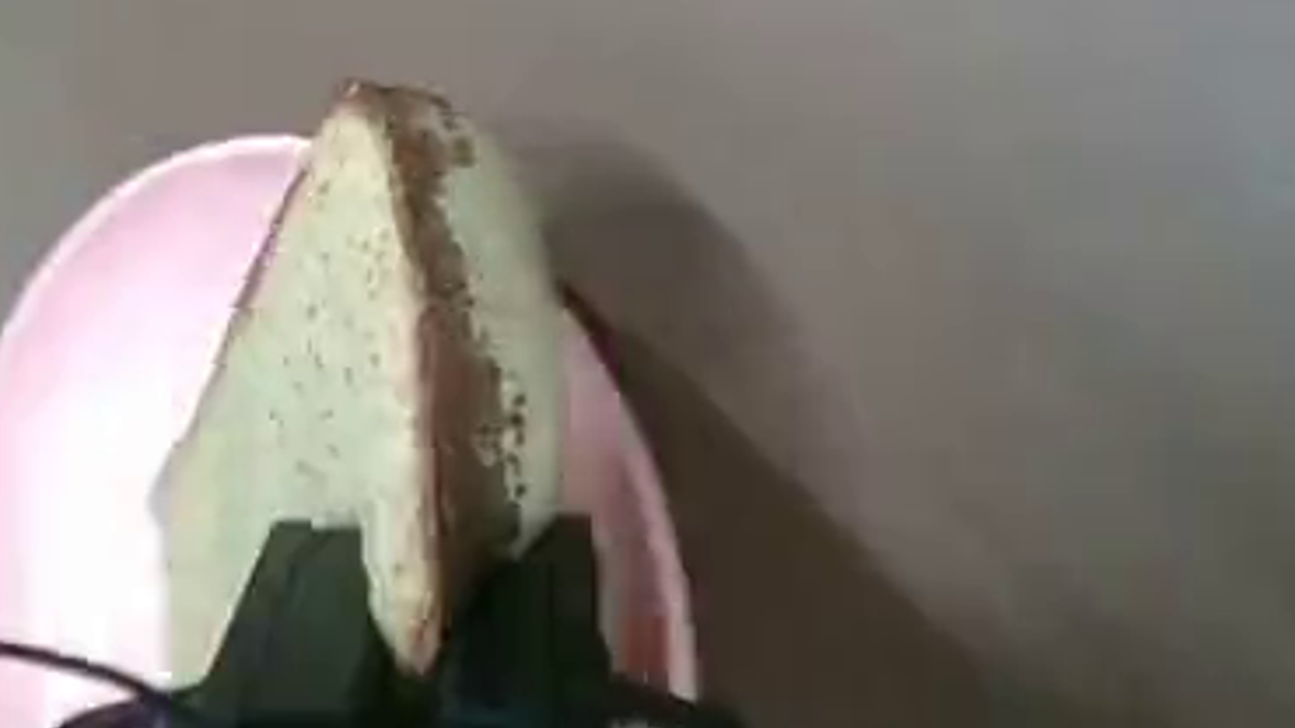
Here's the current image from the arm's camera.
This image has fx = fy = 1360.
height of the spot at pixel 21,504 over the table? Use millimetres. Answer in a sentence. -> It's 18 mm up.
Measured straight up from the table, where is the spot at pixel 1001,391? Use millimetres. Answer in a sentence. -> It's 0 mm up.
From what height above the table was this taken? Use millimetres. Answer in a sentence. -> The camera is at 227 mm.
